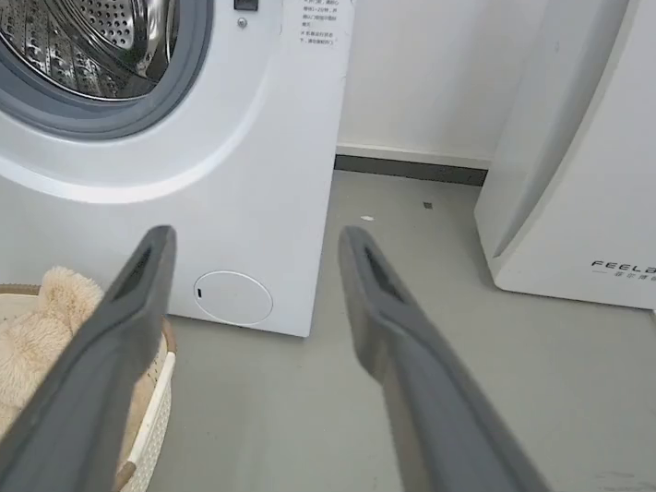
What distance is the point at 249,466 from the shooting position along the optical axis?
55.4 centimetres

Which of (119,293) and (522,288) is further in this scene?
(522,288)

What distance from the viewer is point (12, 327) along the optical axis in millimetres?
465

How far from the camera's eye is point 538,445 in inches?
24.87

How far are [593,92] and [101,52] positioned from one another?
30.27 inches

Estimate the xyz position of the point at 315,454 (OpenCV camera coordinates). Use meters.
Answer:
(-0.018, 0.256, 0.579)

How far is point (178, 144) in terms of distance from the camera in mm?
487

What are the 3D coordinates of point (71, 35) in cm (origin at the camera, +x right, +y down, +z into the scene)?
(-44.1, -36.6, 69.7)

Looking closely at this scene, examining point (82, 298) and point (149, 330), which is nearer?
point (149, 330)

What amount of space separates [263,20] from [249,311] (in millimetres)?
389

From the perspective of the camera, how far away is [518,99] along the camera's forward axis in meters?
0.760

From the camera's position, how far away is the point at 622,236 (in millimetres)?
709

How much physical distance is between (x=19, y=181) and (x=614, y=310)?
926 mm

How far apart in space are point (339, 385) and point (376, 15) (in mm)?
648

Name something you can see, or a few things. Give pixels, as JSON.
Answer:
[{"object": "washing machine", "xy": [140, 237]}]

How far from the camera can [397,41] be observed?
0.862 metres

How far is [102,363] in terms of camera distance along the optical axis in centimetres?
7.1

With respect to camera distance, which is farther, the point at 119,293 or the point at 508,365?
the point at 508,365
